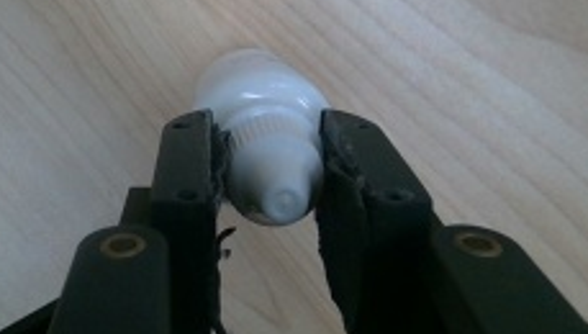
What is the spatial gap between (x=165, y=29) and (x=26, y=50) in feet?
0.136

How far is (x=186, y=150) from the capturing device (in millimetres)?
92

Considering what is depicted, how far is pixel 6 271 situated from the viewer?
169mm

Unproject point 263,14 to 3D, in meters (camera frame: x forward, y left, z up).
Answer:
(0.159, 0.009, 0.044)

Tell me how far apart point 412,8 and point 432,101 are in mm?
28

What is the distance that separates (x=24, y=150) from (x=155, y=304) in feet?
0.398

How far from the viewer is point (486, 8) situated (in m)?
0.167

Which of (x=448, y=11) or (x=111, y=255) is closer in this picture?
(x=111, y=255)

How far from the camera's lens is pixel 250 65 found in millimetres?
135

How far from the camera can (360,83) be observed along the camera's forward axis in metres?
0.169

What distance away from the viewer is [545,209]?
0.186 metres

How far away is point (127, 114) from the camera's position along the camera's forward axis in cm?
16.2

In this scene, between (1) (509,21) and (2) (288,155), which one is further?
(1) (509,21)

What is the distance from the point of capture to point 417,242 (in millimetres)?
80

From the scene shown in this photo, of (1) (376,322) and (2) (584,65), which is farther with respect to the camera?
(2) (584,65)

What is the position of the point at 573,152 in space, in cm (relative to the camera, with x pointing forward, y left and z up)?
(18.3, -8.5, 0.5)

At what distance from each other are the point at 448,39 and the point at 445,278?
0.370 ft

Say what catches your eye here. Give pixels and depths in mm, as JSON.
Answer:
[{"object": "small white bottle", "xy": [258, 96], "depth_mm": 117}]
